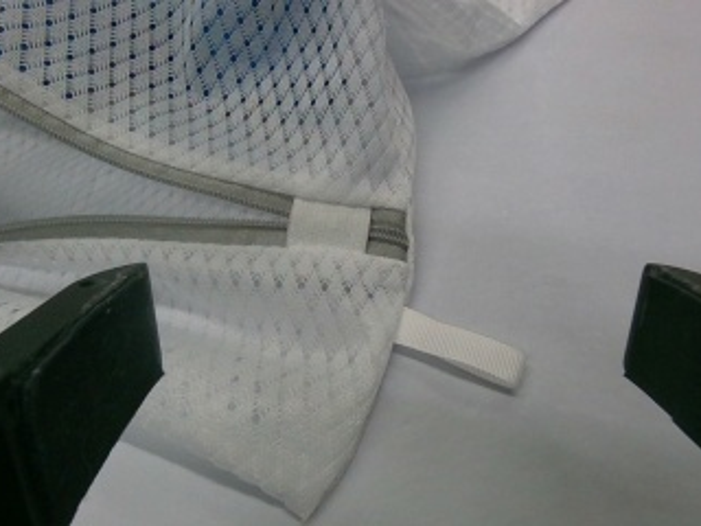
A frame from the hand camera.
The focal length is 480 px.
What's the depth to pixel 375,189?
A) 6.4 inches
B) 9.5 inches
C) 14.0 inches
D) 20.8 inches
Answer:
A
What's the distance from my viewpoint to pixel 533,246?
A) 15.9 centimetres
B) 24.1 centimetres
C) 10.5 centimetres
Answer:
A
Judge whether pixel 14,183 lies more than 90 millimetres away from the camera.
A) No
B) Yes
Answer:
B
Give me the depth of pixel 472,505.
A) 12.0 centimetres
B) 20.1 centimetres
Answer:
A
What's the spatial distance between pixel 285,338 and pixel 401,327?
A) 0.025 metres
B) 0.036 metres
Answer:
B
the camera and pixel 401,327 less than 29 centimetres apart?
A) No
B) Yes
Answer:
B
